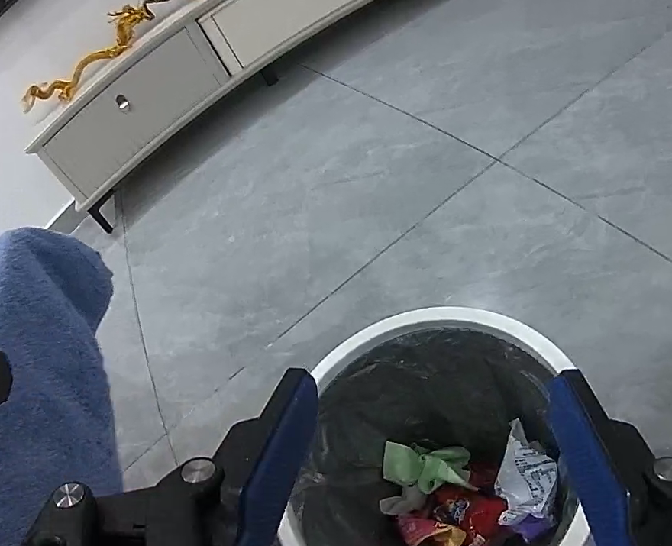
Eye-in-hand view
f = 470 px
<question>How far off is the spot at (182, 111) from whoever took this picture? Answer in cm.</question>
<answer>I'd estimate 136.0 cm.</answer>
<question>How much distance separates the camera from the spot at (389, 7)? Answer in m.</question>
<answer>Close to 1.610 m.</answer>
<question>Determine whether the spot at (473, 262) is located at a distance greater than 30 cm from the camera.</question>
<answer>yes</answer>
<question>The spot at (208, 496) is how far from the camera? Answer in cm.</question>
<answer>8.0 cm, roughly.</answer>
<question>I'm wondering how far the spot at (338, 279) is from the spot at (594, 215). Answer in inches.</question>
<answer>Just about 17.7 in.</answer>
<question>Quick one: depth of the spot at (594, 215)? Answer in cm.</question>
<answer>The spot at (594, 215) sits about 66.2 cm away.</answer>
